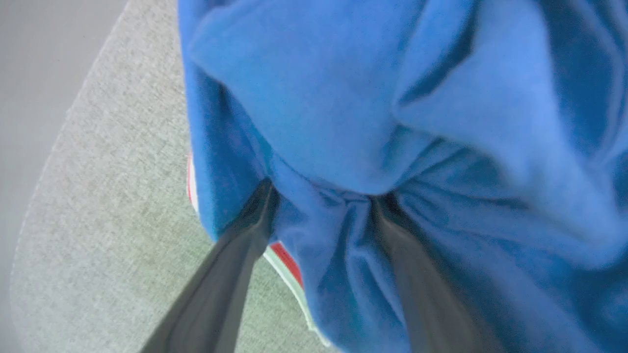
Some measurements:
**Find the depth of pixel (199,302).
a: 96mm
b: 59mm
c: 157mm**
b

